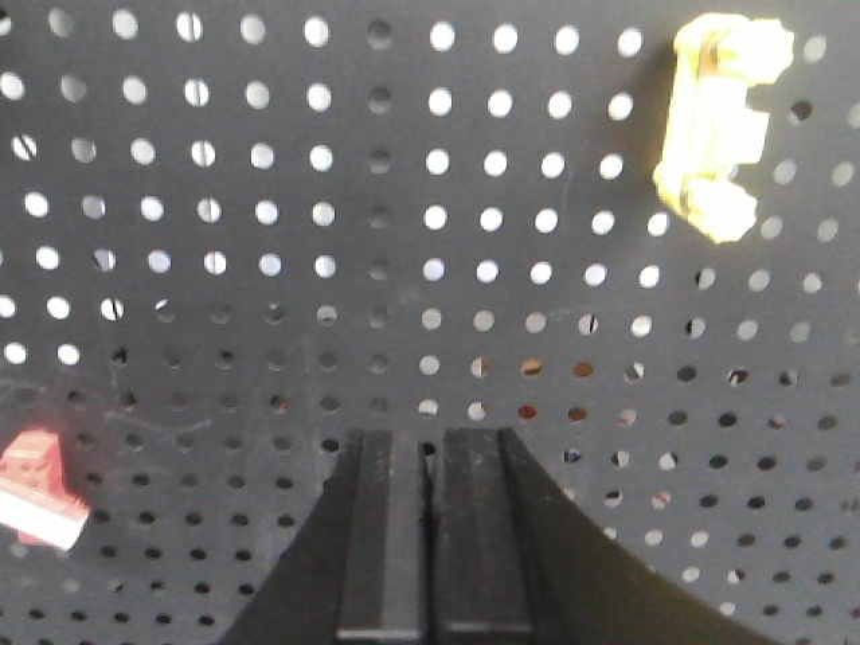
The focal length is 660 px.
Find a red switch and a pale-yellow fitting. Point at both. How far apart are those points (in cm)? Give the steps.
Red switch: pixel (36, 487), depth ≈ 21.8 cm
Pale-yellow fitting: pixel (720, 122), depth ≈ 15.9 cm
Gap in the image plane ≈ 22.1 cm
Depth gap = 21.8 - 15.9 = 5.9 cm
Total distance = sqrt(gap in the image plane^2 + depth gap^2) = sqrt(22.1^2 + 5.9^2) = 22.9 cm
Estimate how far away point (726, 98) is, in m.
0.157
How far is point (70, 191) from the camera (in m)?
0.188
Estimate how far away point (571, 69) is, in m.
0.175
